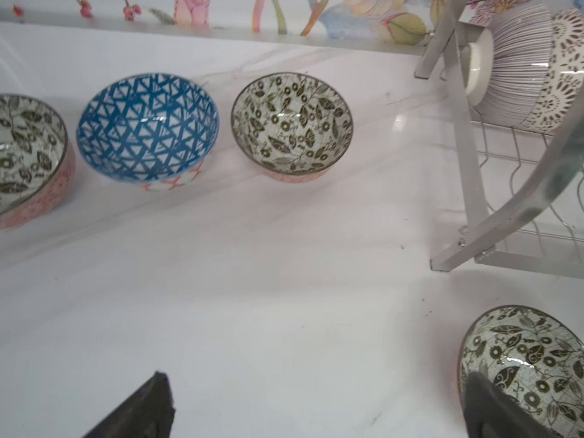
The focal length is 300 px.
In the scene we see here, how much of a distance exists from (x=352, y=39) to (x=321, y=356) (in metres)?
0.430

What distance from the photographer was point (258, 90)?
309 mm

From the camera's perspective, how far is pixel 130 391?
0.801 feet

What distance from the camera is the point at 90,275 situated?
27.9cm

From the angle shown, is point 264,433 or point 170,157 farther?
point 170,157

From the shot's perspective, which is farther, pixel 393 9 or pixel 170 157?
pixel 393 9

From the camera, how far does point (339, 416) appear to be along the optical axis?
239mm

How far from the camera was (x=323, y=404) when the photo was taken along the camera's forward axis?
0.242 meters

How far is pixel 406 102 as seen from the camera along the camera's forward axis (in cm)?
38.3

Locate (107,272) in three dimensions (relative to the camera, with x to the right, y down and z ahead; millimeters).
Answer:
(-162, 45, 281)

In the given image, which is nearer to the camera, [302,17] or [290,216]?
[290,216]

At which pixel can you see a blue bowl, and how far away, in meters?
(148, 126), 0.324 meters

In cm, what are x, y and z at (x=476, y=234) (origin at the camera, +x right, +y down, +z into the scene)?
(14.6, 1.1, 22.3)

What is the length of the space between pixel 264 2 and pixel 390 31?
19.2cm

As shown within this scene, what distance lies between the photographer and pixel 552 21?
0.803ft

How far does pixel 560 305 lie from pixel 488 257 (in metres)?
0.124

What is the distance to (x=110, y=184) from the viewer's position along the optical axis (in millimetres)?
316

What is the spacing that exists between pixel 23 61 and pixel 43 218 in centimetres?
20.6
